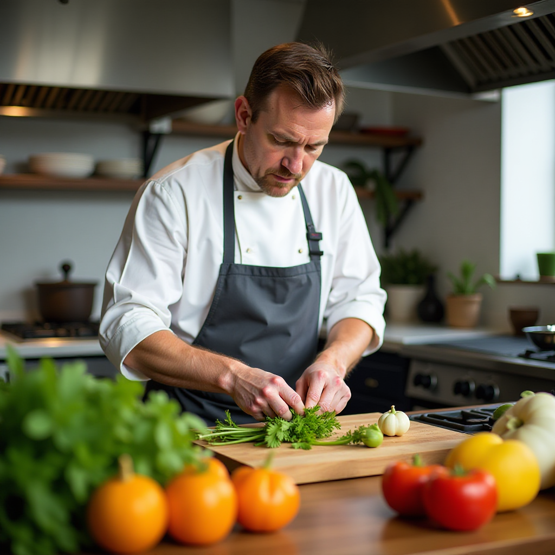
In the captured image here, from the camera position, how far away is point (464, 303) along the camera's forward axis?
3.44 m

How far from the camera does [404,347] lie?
3008mm

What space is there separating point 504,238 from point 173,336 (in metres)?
2.21

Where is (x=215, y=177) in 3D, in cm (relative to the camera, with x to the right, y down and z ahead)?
(-17, -28, 200)

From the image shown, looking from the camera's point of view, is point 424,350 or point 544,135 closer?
point 424,350

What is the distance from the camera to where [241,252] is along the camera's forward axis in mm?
1979

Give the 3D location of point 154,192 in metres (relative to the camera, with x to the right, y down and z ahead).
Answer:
(-0.33, -0.23, 1.92)

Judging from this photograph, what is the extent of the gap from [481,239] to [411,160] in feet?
2.40

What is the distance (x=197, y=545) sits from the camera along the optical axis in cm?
91

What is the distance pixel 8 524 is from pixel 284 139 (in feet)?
3.73

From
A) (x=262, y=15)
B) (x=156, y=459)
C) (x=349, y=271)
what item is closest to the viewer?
(x=156, y=459)

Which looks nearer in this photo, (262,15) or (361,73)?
(361,73)

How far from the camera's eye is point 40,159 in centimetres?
319

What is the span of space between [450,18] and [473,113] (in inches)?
64.2

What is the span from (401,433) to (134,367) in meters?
0.68

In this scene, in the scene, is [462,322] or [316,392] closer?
[316,392]

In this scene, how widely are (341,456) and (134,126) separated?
2667 millimetres

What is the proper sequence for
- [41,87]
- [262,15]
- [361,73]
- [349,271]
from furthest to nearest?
[262,15]
[41,87]
[361,73]
[349,271]

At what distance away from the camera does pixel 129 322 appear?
170 centimetres

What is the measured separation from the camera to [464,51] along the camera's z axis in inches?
110

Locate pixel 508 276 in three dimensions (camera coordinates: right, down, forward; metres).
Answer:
(1.11, -0.01, 3.47)

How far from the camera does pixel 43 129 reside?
347cm

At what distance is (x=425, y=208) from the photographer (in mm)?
3965
